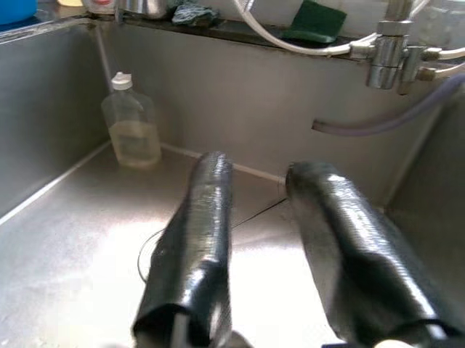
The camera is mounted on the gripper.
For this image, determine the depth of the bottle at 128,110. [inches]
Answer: Roughly 18.2 in from the viewpoint.
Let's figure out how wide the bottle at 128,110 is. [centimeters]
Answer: 8.0 cm
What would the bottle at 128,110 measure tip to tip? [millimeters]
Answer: I make the bottle at 128,110 about 166 mm.
